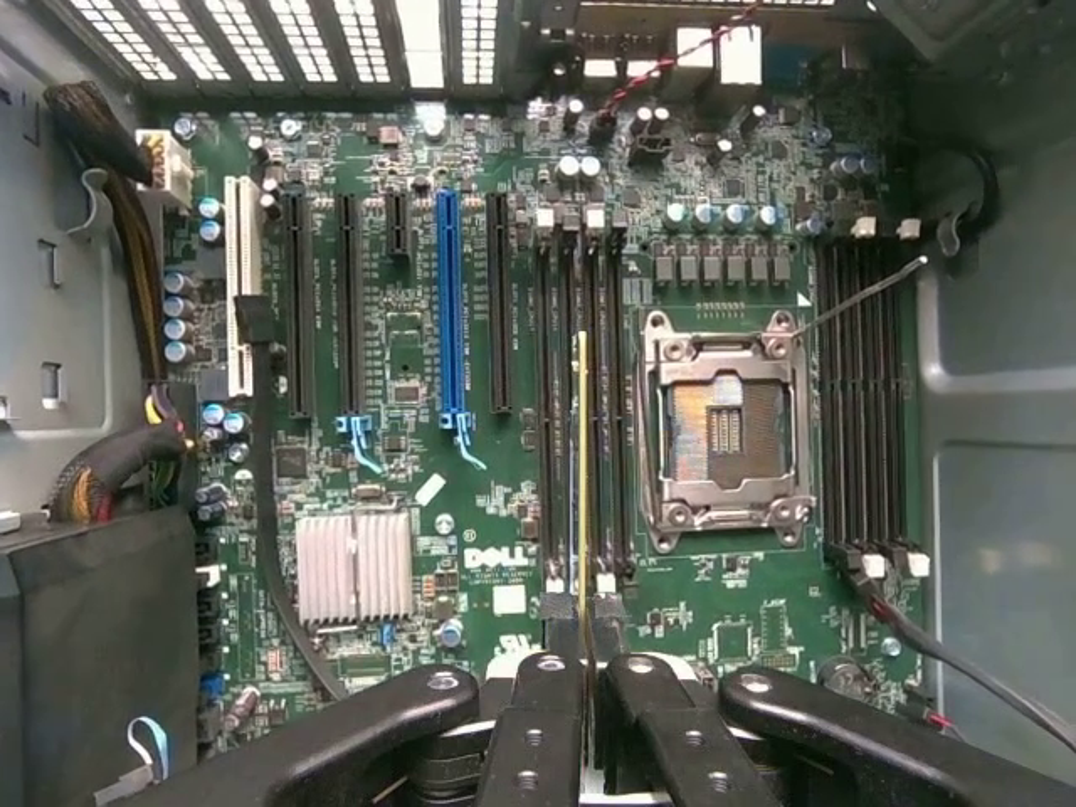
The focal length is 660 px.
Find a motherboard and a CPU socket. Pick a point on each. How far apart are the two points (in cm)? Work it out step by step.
Motherboard: at (439, 253), depth ≈ 26.9 cm
CPU socket: at (723, 399), depth ≈ 28.4 cm
Difference across the image ≈ 13.3 cm
Depth difference = 28.4 - 26.9 = 1.5 cm
Distance = √(difference across the image² + depth difference²) = √(13.3² + 1.5²) = 13.4 cm
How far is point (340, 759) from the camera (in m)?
0.083
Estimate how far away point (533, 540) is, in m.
0.279
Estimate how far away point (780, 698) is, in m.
0.096
